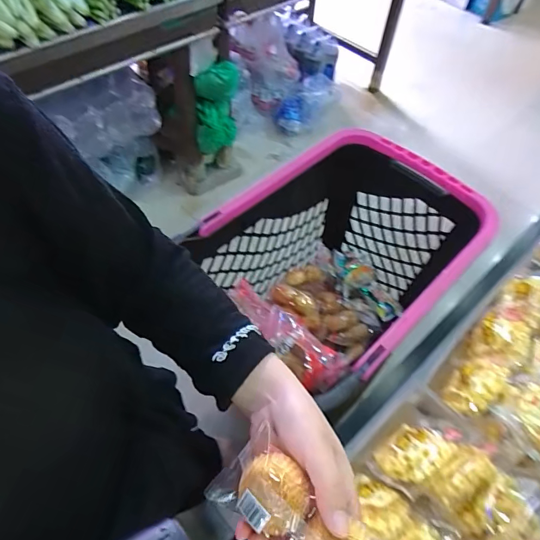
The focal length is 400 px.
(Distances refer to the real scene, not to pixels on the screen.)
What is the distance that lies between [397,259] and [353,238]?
0.437ft

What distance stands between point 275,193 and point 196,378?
489 mm

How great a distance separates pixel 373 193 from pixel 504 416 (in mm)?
598

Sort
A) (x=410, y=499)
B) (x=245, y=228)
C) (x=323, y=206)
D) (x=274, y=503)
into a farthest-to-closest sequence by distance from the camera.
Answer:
(x=323, y=206) > (x=245, y=228) > (x=410, y=499) > (x=274, y=503)

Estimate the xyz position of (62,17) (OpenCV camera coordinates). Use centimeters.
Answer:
(-48.9, -59.4, 95.1)

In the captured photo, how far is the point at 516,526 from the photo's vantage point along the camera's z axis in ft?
1.354

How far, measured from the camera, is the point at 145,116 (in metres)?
1.571

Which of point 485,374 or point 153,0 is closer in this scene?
point 485,374

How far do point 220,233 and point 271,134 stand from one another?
155.3 centimetres

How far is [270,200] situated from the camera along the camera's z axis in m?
0.788

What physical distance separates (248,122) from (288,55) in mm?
531

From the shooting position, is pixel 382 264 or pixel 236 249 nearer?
pixel 236 249

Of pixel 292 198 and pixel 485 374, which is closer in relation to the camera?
pixel 485 374

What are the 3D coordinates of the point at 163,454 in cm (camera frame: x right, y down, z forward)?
(-11.6, 20.2, 44.2)

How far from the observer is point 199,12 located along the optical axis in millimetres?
1179

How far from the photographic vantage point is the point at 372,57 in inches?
97.40

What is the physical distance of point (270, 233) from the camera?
87.3cm

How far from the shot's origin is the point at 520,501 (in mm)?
419

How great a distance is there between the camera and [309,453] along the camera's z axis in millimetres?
271

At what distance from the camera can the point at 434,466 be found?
425 millimetres

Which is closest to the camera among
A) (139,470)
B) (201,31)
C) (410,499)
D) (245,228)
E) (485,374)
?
(139,470)

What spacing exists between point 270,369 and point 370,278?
72.8cm

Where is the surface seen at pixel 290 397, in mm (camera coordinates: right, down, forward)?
(16, 99, 312)
